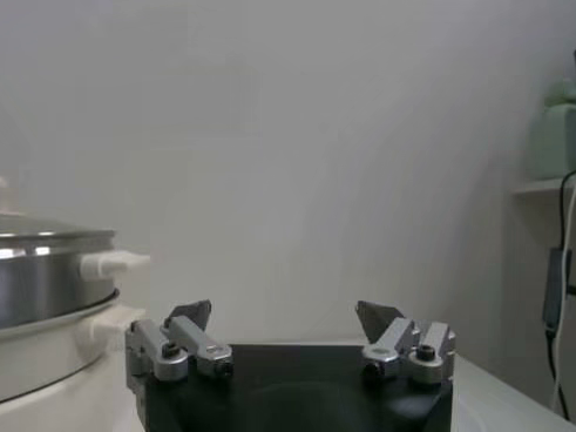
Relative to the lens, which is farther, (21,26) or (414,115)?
(414,115)

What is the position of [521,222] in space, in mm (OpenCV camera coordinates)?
(514, 14, 871)

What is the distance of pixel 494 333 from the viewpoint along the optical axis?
864 millimetres

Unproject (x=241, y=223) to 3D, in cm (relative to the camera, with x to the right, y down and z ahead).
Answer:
(-9.1, 1.5, 73.5)

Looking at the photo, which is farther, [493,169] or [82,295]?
[493,169]

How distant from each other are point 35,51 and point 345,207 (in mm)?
638

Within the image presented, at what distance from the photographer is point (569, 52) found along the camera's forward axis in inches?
34.77

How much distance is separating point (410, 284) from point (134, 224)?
0.566 metres

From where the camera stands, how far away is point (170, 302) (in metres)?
0.711

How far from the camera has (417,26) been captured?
804 millimetres

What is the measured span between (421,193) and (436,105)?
0.612 ft

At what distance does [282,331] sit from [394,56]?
0.598m

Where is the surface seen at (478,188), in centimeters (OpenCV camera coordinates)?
(40.6, -5.9, 84.5)

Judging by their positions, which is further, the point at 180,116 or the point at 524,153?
the point at 524,153

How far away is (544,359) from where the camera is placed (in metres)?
0.897

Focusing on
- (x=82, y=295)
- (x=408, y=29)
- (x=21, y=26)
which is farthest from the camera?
(x=408, y=29)

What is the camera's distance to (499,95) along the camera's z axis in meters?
0.849

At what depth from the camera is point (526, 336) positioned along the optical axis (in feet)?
2.893

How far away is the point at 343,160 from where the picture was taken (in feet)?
2.548

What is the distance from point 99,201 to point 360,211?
1.650ft

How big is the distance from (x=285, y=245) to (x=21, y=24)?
61.9 centimetres

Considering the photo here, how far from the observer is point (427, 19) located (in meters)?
0.809

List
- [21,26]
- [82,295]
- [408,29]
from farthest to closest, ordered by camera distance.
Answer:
[408,29] → [21,26] → [82,295]
